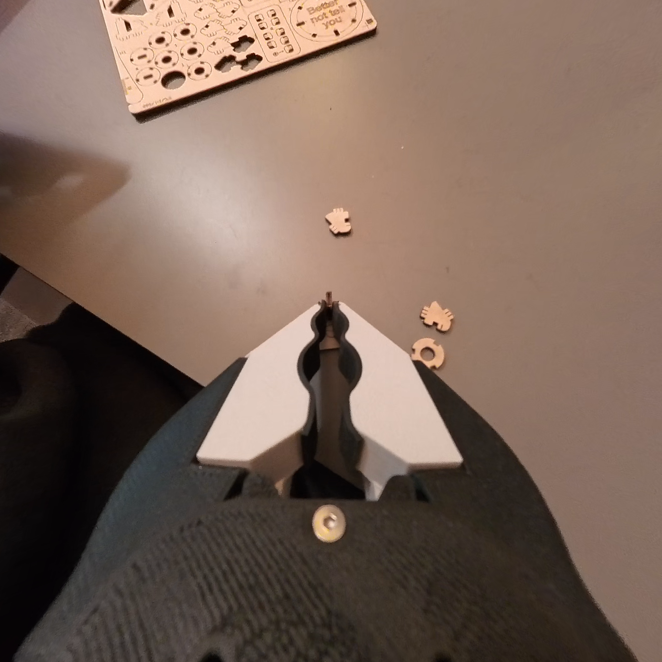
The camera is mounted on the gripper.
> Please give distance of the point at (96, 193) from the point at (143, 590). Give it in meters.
Roughly 0.233 meters.
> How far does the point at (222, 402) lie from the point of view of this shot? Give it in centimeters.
Close to 7.8 centimeters.
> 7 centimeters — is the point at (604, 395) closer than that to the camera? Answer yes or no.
no
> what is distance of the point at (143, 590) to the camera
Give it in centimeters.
Its depth is about 4.2 centimeters.
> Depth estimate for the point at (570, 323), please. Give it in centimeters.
Around 14.9 centimeters.
